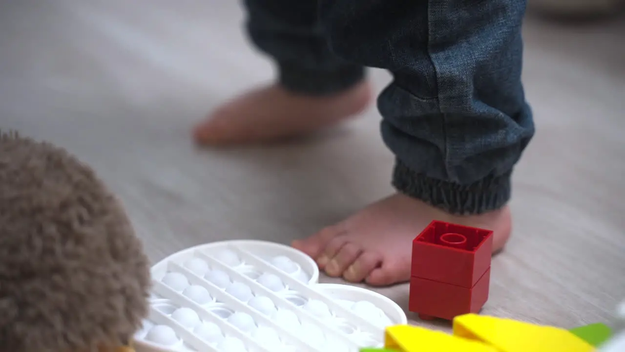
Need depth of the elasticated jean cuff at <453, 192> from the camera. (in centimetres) Around 60.9 centimetres.
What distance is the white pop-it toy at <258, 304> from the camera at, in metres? Looks like 0.546 metres.
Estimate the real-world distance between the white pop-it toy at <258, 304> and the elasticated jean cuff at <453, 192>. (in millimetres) I'd say 129 millimetres.
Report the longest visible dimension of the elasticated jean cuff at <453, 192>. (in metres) It's 0.062 metres long.
